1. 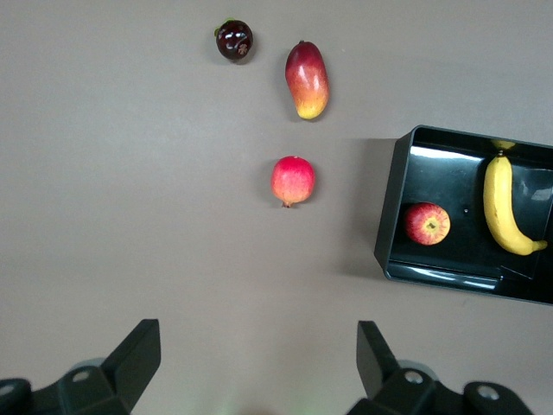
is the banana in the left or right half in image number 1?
right
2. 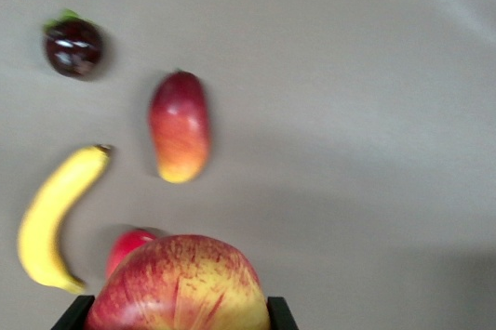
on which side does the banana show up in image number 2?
left
